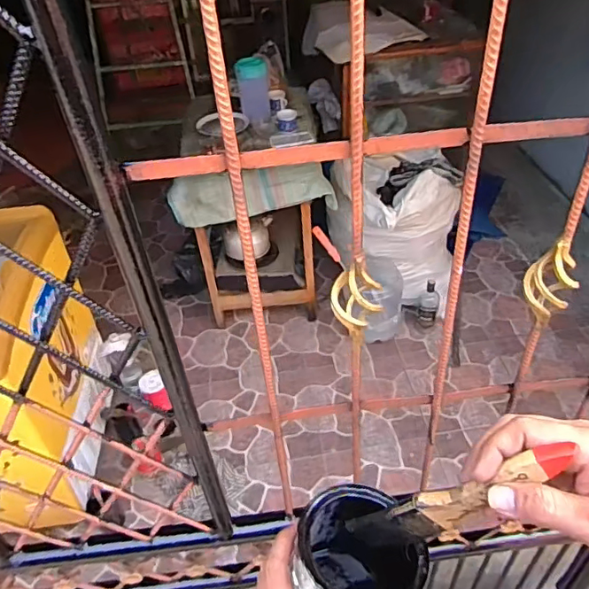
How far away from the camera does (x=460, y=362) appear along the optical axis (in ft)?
7.173

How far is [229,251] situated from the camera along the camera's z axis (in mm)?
2192

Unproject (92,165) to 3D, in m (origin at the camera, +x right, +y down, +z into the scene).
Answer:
(-0.182, -0.117, 0.479)

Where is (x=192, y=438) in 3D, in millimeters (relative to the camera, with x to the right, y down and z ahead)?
(-144, 204, 751)

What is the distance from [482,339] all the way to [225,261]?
3.819 feet

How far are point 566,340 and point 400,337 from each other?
2.494 feet

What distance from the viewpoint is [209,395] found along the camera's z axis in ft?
6.905

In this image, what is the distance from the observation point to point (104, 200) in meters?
0.505

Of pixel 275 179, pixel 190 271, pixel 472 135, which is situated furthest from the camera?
pixel 190 271

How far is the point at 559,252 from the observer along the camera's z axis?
1.996 ft

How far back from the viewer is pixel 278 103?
7.176 feet

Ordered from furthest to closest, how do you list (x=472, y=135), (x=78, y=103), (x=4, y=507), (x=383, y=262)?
(x=383, y=262) > (x=4, y=507) > (x=472, y=135) > (x=78, y=103)

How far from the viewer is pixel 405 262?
6.989 feet

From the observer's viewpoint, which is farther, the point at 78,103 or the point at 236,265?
the point at 236,265

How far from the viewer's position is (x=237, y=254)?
219.3 centimetres

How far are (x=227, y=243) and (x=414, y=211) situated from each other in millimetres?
767

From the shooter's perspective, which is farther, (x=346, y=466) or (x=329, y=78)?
(x=329, y=78)

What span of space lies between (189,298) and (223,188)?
33.54 inches

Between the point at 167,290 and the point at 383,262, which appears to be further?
the point at 167,290

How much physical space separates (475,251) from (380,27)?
1156mm

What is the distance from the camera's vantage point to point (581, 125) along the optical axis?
51.3 cm

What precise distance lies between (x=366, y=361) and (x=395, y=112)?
1.175 m

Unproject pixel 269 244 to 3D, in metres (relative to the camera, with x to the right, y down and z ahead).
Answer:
(-0.103, -0.211, 2.203)
